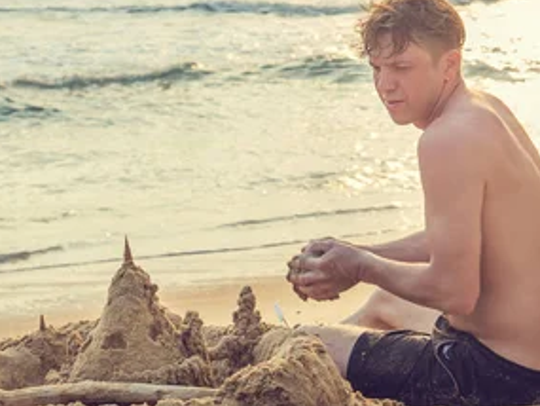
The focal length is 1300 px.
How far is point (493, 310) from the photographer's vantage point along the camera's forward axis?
3.98 meters

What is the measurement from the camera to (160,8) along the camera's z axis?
2054 cm

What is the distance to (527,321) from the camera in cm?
399

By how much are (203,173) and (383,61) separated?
5172mm

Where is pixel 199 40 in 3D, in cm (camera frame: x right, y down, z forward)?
(-90, -209, 1677)

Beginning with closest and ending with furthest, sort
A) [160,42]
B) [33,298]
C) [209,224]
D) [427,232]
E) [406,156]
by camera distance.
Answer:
[427,232] < [33,298] < [209,224] < [406,156] < [160,42]

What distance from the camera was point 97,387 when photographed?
12.9 ft

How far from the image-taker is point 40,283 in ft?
21.8

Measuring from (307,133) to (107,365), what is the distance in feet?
20.9

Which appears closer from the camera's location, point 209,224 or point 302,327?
point 302,327

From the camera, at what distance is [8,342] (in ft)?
15.6

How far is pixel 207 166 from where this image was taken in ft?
30.4

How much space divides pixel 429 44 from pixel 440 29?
2.2 inches

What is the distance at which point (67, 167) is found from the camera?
30.6 feet

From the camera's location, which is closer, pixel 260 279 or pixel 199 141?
pixel 260 279

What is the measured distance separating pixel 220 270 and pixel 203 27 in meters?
11.9

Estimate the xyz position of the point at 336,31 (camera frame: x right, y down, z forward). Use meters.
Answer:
(0.91, -2.35, 17.77)

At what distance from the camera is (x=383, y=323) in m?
4.81

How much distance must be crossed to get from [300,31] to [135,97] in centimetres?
552

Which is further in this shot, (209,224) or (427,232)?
(209,224)

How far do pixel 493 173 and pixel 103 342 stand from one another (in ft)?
4.44

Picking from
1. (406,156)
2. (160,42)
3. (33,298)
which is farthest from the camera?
(160,42)

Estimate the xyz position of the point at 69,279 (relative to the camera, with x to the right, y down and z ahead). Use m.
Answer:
(-1.03, 0.39, 6.70)
